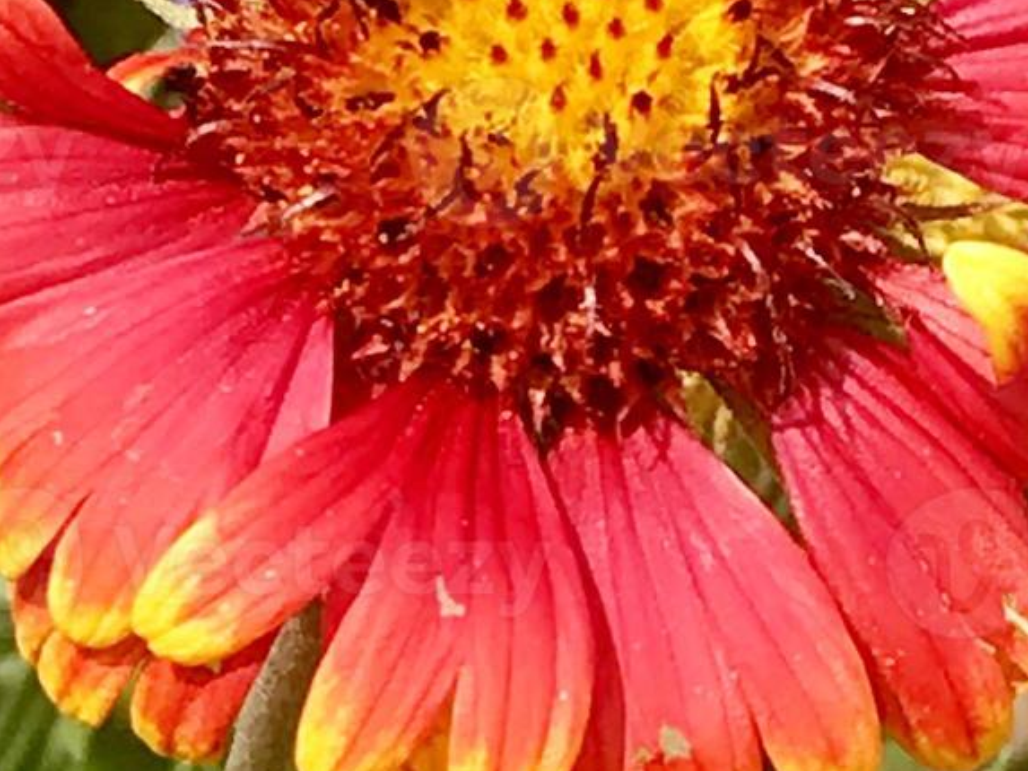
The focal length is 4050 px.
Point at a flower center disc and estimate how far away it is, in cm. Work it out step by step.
Pixel: (580, 103)
Endpoints: (214, 162), (930, 33)
Apparent size = √((930 − 214)² + (162 − 33)²) = 728 px
Actual size ≈ 2.6 cm
Depth = focal length × actual size ÷ apparent size = 4050 × 2.6 ÷ 728 = 14.5 cm
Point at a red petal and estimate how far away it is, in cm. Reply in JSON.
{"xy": [460, 628], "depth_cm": 13.1}
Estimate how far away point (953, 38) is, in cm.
14.9
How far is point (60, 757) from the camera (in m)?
0.181
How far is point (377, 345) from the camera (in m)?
0.140
